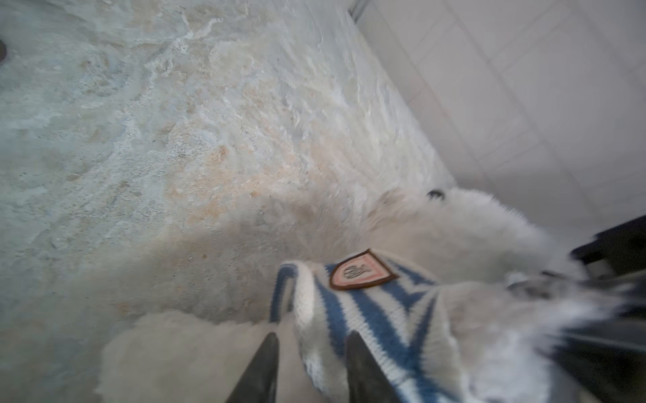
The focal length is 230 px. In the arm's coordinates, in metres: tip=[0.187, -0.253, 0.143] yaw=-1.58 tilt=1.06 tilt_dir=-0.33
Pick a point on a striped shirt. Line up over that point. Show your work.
Striped shirt: at (370, 313)
Going straight down, the gripper lands at: (309, 344)
Gap right in the image ≈ 0.024 m
Gap up in the image ≈ 0.011 m
Image right, in the arm's axes = (cos(yaw), sin(yaw)) = (cos(-1.58), sin(-1.58)) = (-0.009, -1.000)
Image up, in the arm's axes = (-sin(yaw), cos(yaw)) = (1.000, -0.009)
Move = gap right × image right + gap up × image up = 0.024 × (-0.009, -1.000) + 0.011 × (1.000, -0.009) = (0.011, -0.024) m
Target = tip + move = (0.187, -0.253) + (0.011, -0.024) = (0.198, -0.277) m
Distance to move = √(0.011² + (-0.024)²) = 0.026 m
Lined up to begin with (within 0.02 m)? 0.026 ≥ 0.02, so no
